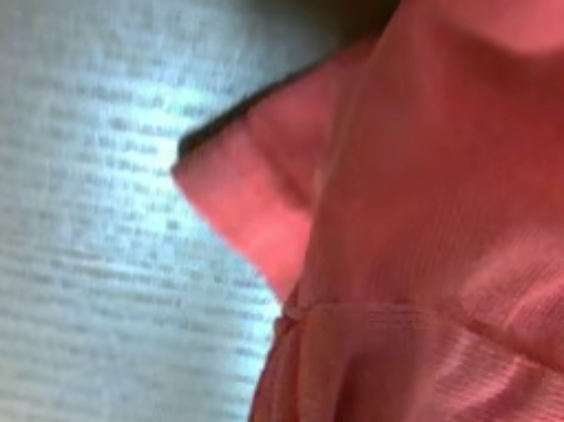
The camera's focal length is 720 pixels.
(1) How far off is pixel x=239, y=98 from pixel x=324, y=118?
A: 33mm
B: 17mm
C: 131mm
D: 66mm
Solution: B
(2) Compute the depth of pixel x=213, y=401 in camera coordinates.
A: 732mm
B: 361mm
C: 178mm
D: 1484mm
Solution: C
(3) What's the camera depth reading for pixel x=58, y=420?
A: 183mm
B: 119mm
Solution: A
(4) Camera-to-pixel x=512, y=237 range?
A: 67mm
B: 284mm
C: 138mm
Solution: C
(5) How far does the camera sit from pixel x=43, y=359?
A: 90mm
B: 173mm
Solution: B
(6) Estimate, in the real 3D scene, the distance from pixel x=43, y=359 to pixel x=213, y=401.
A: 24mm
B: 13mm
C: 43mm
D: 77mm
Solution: C
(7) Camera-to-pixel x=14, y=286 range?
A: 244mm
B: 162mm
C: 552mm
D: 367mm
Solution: B
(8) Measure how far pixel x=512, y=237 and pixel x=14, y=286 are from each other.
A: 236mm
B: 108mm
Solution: B
